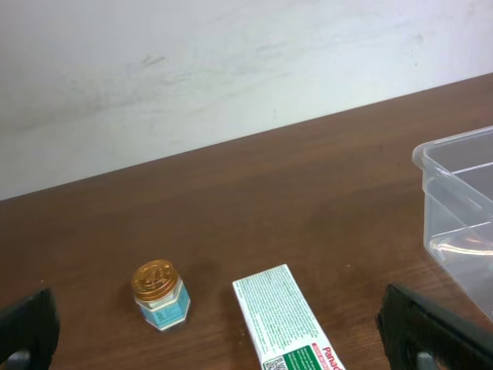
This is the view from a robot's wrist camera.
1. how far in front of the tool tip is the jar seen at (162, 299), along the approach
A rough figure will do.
Roughly 0.14 meters ahead of the tips.
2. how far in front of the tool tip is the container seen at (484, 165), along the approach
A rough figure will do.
Roughly 0.19 meters ahead of the tips.
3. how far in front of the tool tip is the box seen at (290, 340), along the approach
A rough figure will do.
Roughly 0.09 meters ahead of the tips.
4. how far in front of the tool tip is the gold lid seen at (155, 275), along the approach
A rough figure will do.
Roughly 0.15 meters ahead of the tips.
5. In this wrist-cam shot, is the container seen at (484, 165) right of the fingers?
yes
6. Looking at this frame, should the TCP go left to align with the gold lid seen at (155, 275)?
yes
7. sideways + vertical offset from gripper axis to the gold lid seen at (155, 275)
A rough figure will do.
It's 0.06 meters left and 0.12 meters down.
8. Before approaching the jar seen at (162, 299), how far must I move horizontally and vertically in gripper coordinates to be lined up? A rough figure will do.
Move 0.05 meters left and 0.13 meters down.
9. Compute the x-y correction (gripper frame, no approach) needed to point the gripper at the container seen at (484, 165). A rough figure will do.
Shift 0.22 meters right and 0.04 meters down.
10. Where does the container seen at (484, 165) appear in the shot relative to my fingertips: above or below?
In the shot, the container seen at (484, 165) is above the fingertips.
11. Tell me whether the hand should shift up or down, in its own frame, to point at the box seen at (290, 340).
The gripper should go down.
